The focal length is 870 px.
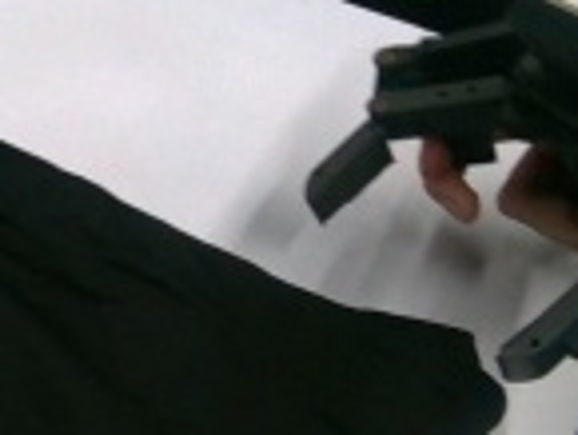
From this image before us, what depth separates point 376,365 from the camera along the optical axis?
13.27 inches

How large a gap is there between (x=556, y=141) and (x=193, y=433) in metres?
0.164

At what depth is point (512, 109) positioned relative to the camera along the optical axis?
0.340 meters

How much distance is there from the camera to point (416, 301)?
0.386 m

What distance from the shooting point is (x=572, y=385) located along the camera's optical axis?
371 mm

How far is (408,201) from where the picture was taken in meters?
0.439

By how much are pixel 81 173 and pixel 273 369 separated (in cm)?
13.4

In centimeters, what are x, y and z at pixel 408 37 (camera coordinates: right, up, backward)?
(6.8, 10.8, -57.0)

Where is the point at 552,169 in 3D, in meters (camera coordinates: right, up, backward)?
(0.094, 0.017, -0.356)

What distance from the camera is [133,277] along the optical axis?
0.330m

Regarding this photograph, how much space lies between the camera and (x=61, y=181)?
1.162ft

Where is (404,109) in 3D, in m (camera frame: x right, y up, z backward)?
(0.041, 0.040, -0.352)

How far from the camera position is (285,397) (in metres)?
0.312

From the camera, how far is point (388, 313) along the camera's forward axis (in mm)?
366

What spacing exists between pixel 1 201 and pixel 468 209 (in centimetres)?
18.4

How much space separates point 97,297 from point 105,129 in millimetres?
126

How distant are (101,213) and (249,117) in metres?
0.130

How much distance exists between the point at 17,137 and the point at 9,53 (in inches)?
2.85
